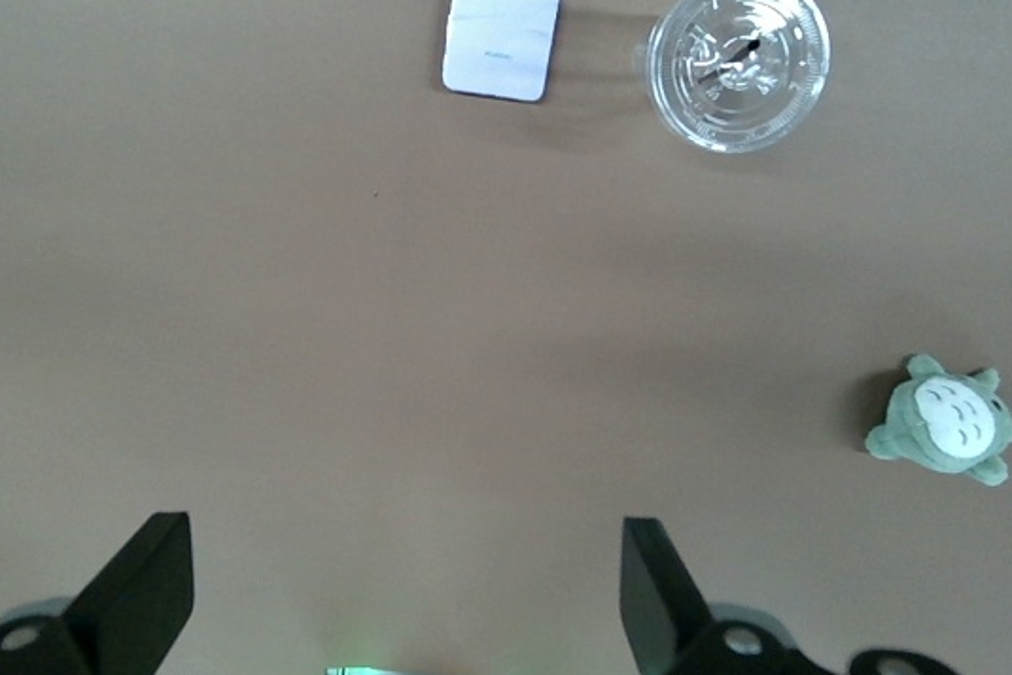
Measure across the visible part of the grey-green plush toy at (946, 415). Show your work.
True size ≈ 7.5 cm
Endpoints: (934, 469), (956, 375)
Size in the image = √((956 − 934)² + (469 − 375)²) = 97 px
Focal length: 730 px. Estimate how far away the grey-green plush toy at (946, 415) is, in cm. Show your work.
Depth = focal length × true size / size in the image = 730 × 7.5 / 97 = 56.4 cm
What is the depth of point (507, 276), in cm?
59.0
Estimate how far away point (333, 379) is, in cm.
61.6
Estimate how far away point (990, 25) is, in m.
0.531
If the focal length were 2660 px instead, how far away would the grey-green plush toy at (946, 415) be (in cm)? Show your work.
Depth = focal length × true size / size in the image = 2660 × 7.5 / 97 = 205.7 cm
